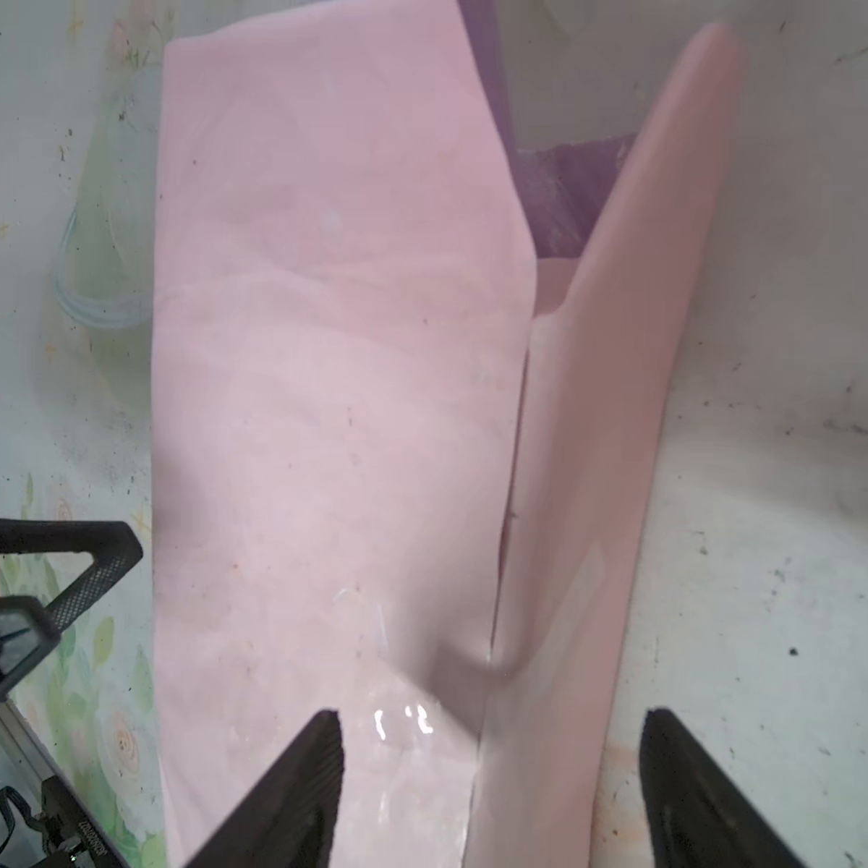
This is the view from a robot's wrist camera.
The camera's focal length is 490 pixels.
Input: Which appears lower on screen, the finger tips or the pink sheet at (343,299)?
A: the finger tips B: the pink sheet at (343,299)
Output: A: the finger tips
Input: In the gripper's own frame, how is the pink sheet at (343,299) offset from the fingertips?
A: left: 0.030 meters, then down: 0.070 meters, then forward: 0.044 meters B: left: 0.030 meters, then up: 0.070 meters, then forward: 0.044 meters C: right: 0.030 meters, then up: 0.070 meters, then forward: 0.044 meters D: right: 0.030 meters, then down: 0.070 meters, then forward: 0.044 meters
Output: B: left: 0.030 meters, then up: 0.070 meters, then forward: 0.044 meters
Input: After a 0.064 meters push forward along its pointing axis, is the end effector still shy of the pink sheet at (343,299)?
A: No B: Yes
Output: A: No
